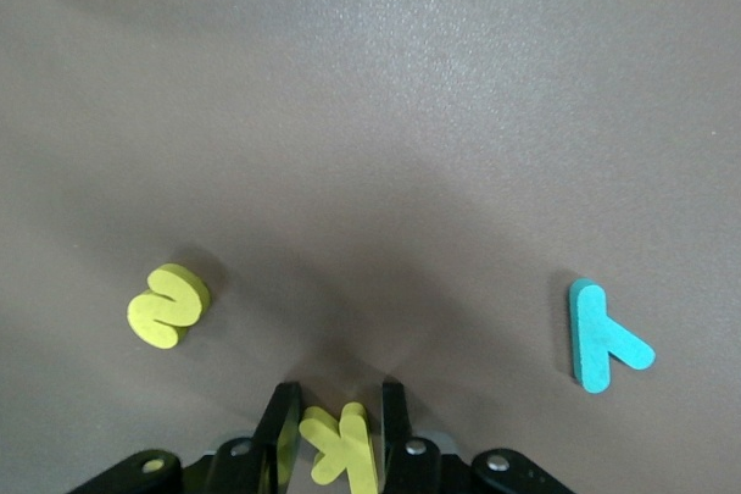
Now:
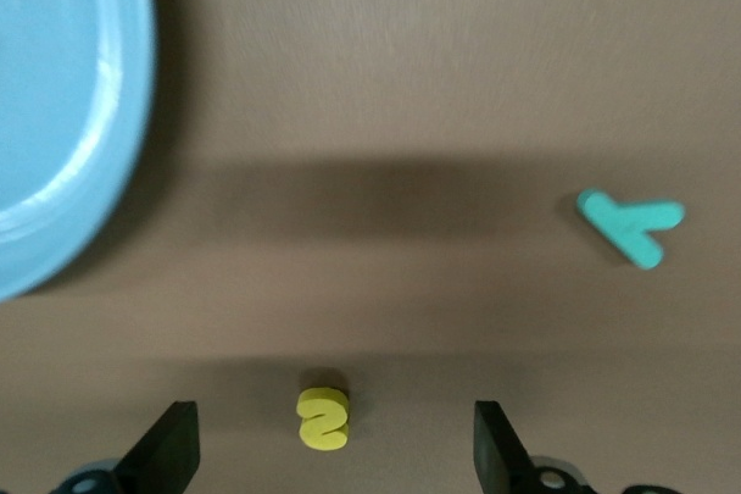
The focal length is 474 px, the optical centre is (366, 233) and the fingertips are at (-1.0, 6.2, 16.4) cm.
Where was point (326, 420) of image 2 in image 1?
[171, 308]
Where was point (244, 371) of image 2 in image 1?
[124, 202]
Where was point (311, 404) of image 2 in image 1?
[170, 280]
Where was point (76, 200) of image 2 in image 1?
out of view
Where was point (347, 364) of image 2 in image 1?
[240, 271]
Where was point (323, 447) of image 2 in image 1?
[144, 334]
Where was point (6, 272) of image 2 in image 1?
out of view
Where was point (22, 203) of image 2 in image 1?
out of view
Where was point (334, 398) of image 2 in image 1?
[199, 292]
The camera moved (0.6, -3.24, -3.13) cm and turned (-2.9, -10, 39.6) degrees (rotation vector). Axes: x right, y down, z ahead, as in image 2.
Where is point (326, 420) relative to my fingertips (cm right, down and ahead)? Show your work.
Same point in image 1: (171, 308)
Lens distortion: small
Corrected for the turn = (171, 308) rotated by (2.9, 10, -39.6) degrees = (336, 357)
Shift in y = 357 - 420 = -63 px
Pixels from centre = 357 - 233 = 124 px
Depth = (focal length * move down - pixels from centre * move ahead) / shift = (474 * (-3.24) - 124 * (-3.13)) / (-63) = (-1535.76 - (-388.12)) / (-63) = -1147.64 / (-63) = 18.2 cm
Right of the camera = (x - centre x) * depth / focal length = (326 - 366) * 18.2 / 474 = -1.5 cm
Down from the camera = (y - centre y) * depth / focal length = (420 - 233) * 18.2 / 474 = 7.2 cm
From the fingertips = (right, down, depth) - fingertips = (-1.5, 7.2, 18.2) - (-1.0, 6.2, 16.4) = (-0.5, 1.0, 1.8) cm
Between the fingers? no
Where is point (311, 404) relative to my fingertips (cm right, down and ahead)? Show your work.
Same point in image 1: (170, 280)
Lens distortion: small
Corrected for the turn = (170, 280) rotated by (2.9, 10, -39.6) degrees = (318, 337)
Shift in y = 337 - 404 = -67 px
Pixels from centre = 337 - 233 = 104 px
Depth = (focal length * move down - pixels from centre * move ahead) / shift = (474 * (-3.24) - 104 * (-3.13)) / (-67) = (-1535.76 - (-325.52)) / (-67) = -1210.24 / (-67) = 18.1 cm
Right of the camera = (x - centre x) * depth / focal length = (311 - 366) * 18.1 / 474 = -2.1 cm
Down from the camera = (y - centre y) * depth / focal length = (404 - 233) * 18.1 / 474 = 6.5 cm
From the fingertips = (right, down, depth) - fingertips = (-2.1, 6.5, 18.1) - (-1.0, 6.2, 16.4) = (-1.1, 0.3, 1.7) cm
Between the fingers? no
